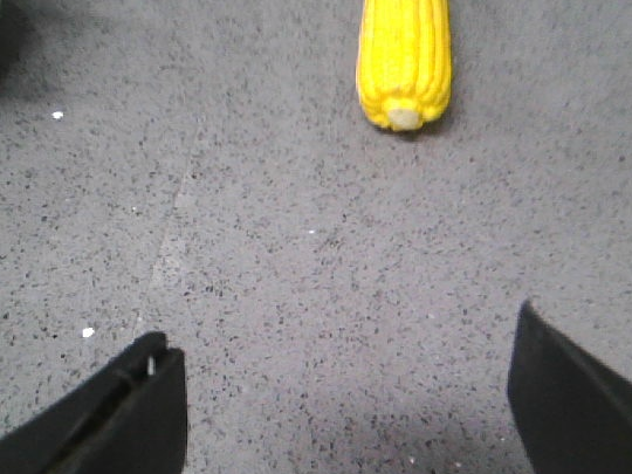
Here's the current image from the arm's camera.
For this image, determine the depth of the cob at (404, 32). (Unit: cm)
Estimated at 30.4 centimetres.
How far off is the cob at (404, 32) from pixel (351, 129) in cm?
Looks like 6.0 centimetres.
depth of pixel (623, 244)
(Unit: cm)
About 29.1 centimetres from the camera.
Would you say pixel (187, 275) or pixel (351, 129) is farther from the camera?
Pixel (351, 129) is the farther one.
Along the viewing direction, how far away is pixel (523, 156) in cm?
Roughly 31.8 centimetres from the viewpoint.
Can you see whether pixel (604, 111) or pixel (590, 260) is farther from the camera?
pixel (604, 111)
Depth estimate for pixel (238, 136), please. (Unit: cm)
Somewhere near 32.4 centimetres.
